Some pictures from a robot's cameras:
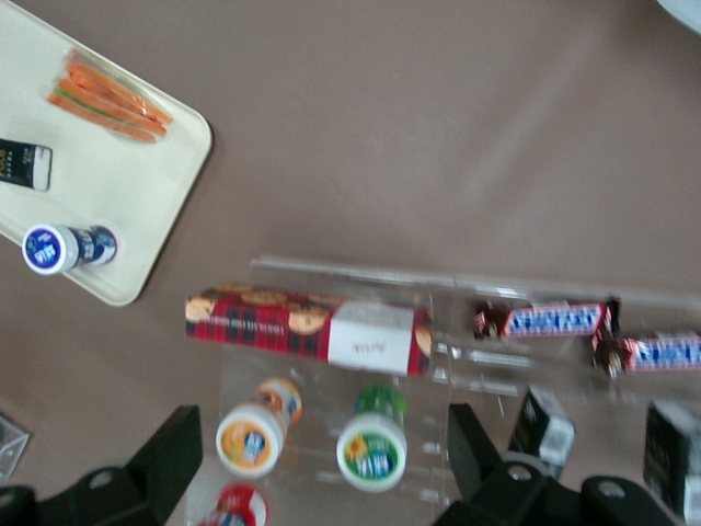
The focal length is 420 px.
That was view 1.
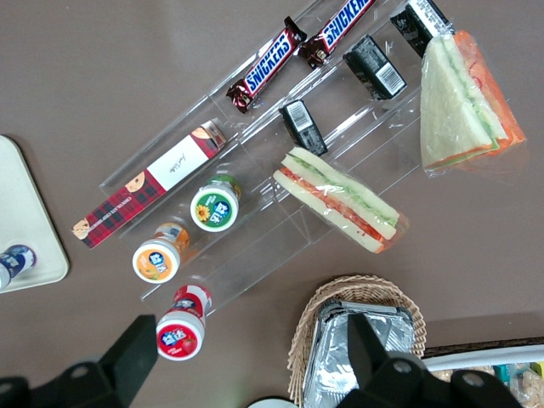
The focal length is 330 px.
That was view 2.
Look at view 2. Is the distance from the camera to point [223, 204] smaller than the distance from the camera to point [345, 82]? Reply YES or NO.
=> YES.
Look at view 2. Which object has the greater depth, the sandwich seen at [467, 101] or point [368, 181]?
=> Point [368, 181] is farther.
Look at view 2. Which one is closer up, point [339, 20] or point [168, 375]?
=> Point [339, 20] is closest.
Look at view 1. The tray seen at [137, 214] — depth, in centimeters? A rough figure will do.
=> It's roughly 52 centimetres from the lens.
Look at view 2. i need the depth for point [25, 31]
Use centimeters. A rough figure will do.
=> Close to 48 centimetres.
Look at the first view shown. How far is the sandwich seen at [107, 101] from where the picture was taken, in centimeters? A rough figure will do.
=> I'd estimate 45 centimetres.
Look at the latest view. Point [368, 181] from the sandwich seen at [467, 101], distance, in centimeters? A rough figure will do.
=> approx 25 centimetres
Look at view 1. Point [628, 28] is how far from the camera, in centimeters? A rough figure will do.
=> It's roughly 43 centimetres from the lens.
